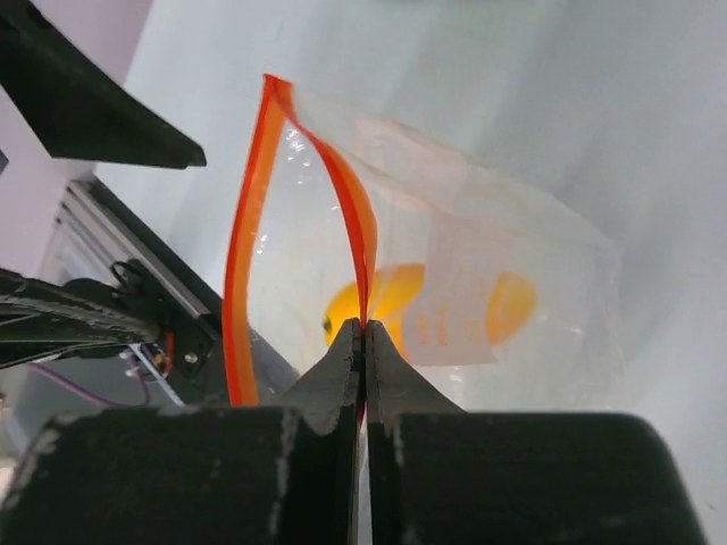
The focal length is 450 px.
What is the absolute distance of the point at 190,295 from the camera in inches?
23.38

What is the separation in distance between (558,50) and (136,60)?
1.856 feet

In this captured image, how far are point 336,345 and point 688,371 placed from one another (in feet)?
1.107

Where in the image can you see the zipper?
(244, 261)

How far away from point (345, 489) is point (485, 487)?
1.36 inches

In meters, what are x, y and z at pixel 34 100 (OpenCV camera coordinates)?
(-0.146, -0.074, 0.197)

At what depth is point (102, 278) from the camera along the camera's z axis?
67.6 centimetres

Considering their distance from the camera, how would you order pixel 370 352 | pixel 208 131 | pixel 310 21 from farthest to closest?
1. pixel 208 131
2. pixel 310 21
3. pixel 370 352

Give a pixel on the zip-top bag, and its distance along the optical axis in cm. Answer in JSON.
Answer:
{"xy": [545, 251], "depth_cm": 38.1}

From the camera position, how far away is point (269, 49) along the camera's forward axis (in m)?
0.522

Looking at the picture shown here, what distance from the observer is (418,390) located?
8.9cm

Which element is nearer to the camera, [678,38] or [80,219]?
[678,38]

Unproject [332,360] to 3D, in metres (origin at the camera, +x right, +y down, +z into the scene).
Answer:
(-0.008, 0.021, 0.107)

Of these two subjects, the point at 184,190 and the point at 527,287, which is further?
the point at 184,190

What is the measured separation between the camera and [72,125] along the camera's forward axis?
0.680ft

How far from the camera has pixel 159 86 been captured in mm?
615

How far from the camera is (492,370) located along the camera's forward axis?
38.3cm

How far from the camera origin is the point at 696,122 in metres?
0.335

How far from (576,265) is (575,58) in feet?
0.565
